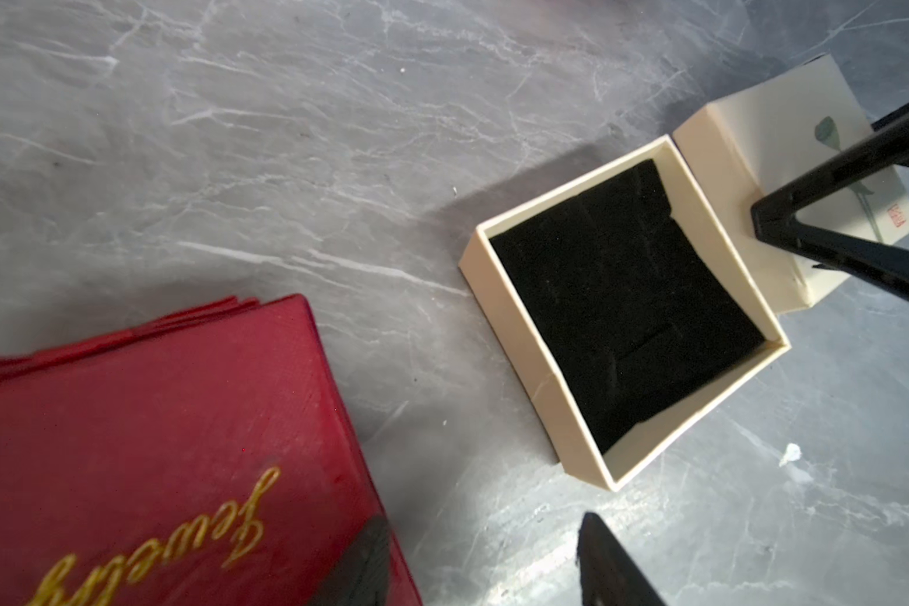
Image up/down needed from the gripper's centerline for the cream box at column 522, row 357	up
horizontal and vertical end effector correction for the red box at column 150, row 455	left 3.0 inches, up 0.9 inches
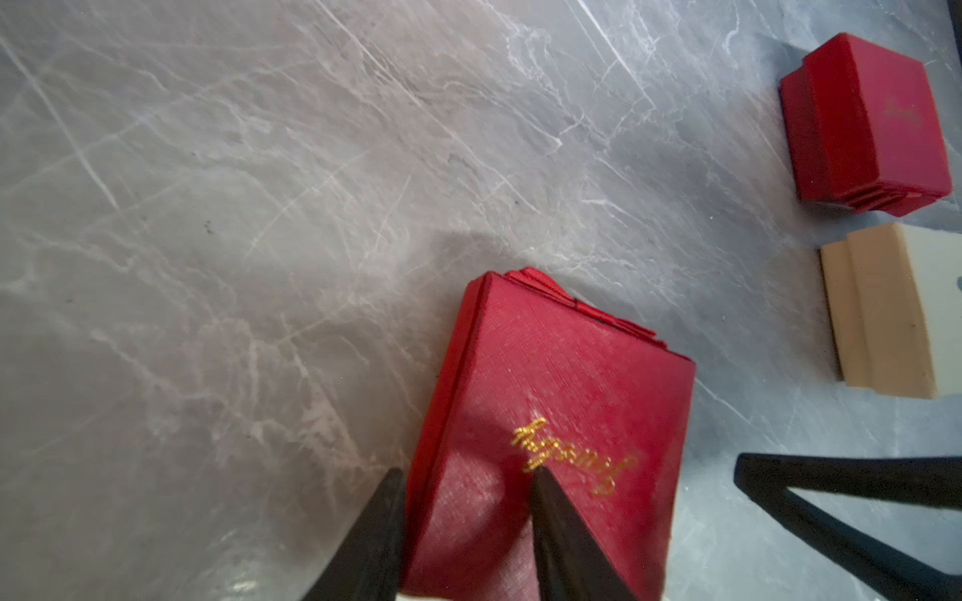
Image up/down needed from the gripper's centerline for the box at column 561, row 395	up
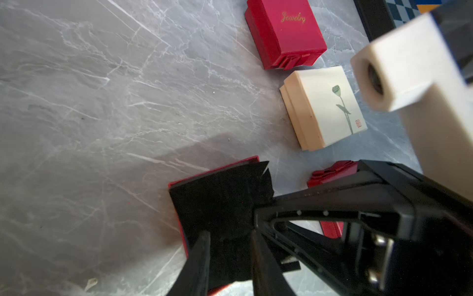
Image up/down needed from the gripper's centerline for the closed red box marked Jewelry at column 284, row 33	up
